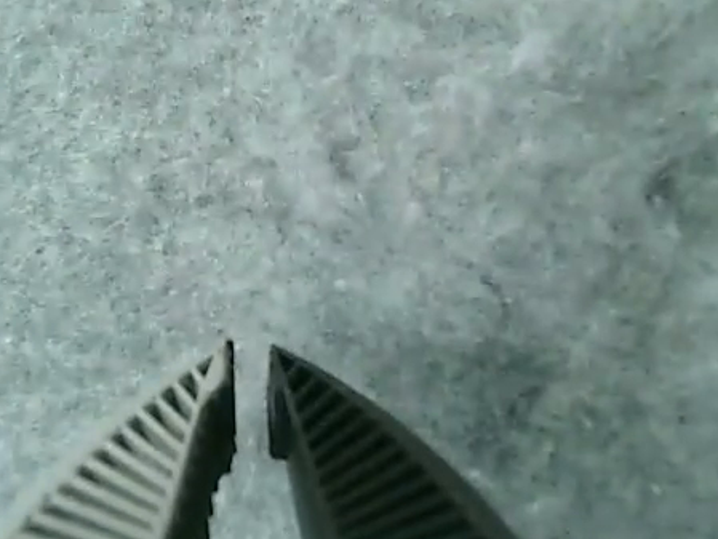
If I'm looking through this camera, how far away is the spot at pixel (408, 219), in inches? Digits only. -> 6.3
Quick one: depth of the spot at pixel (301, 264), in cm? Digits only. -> 16.0
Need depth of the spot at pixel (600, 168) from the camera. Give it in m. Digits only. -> 0.160
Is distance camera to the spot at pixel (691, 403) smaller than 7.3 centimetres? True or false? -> False
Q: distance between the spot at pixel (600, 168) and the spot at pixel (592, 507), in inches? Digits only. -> 2.8
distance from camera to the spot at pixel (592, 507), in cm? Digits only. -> 14.5
